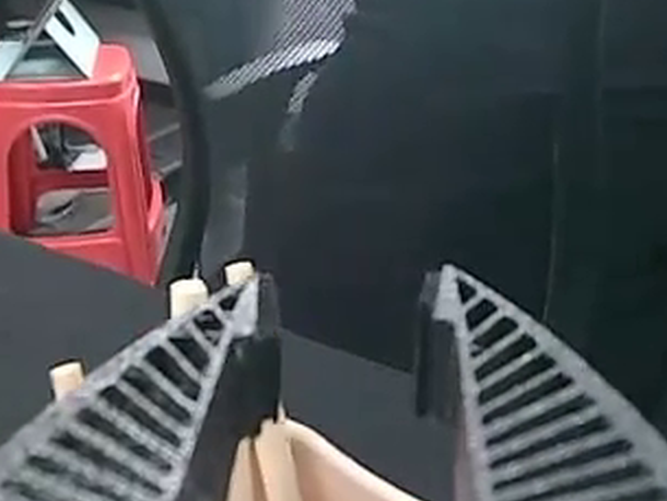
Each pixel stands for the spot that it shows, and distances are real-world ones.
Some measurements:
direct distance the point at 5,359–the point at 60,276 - 64 millimeters
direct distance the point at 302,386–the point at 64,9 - 1402 millimeters
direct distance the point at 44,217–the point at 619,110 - 1364 millimeters
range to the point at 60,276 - 494 millimeters
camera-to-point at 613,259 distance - 744 millimeters
